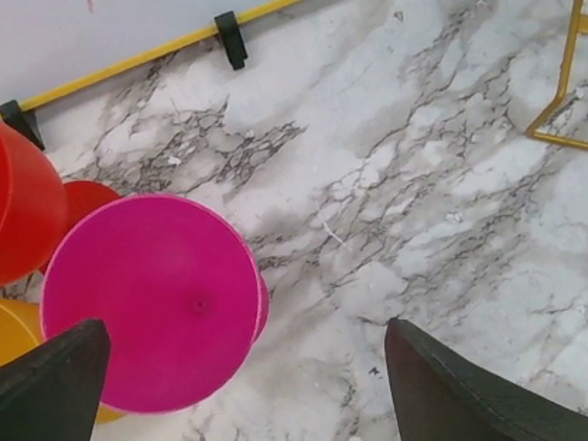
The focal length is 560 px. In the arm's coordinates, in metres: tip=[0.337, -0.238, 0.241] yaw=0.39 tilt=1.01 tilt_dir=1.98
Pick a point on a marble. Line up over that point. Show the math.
Marble: at (382, 180)
Spot straight below the gripper: (272, 336)
Offset right in the picture ≈ 0.074 m
Offset up in the picture ≈ 0.105 m
Picture right, in the arm's axes = (cos(yaw), sin(yaw)) = (cos(0.39), sin(0.39)) = (0.925, 0.380)
Picture up, in the arm's axes = (-sin(yaw), cos(yaw)) = (-0.380, 0.925)
Move = offset right * picture right + offset up * picture up = 0.074 * (0.925, 0.380) + 0.105 * (-0.380, 0.925) = (0.029, 0.125) m
Target = tip + move = (0.337, -0.238) + (0.029, 0.125) = (0.366, -0.113) m
Length of the move = sqrt(0.029^2 + 0.125^2) = 0.128 m
Already lined up (within 0.02 m)? 0.128 >= 0.02, so no
